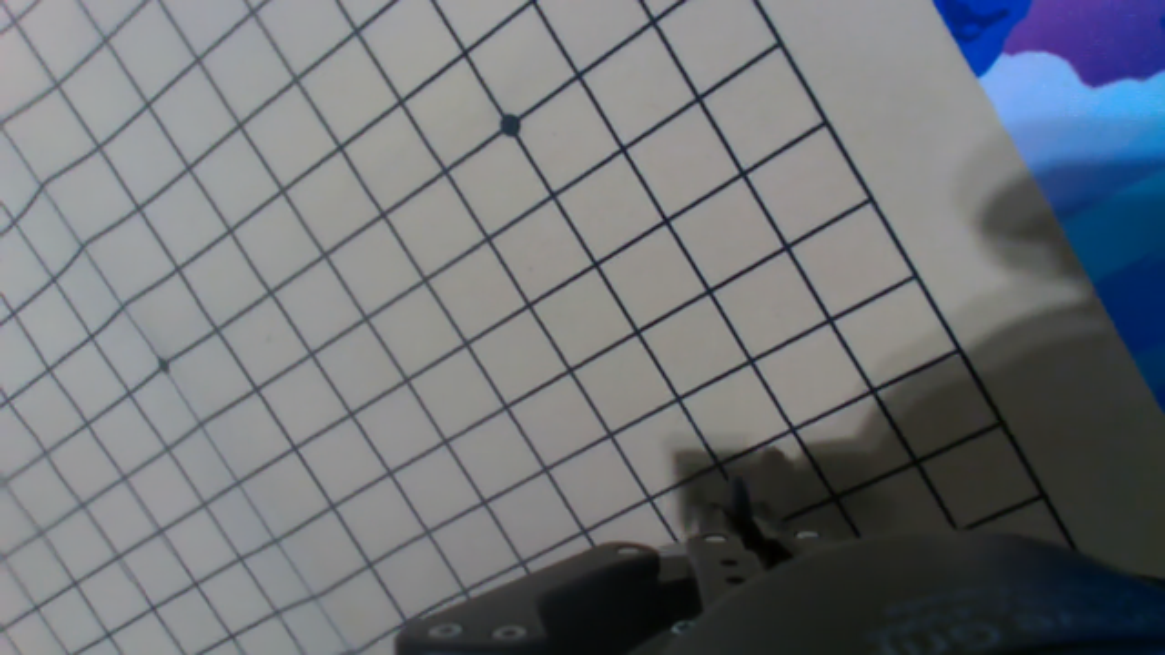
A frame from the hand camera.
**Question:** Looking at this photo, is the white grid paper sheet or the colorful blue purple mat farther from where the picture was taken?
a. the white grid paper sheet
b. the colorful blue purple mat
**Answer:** a.

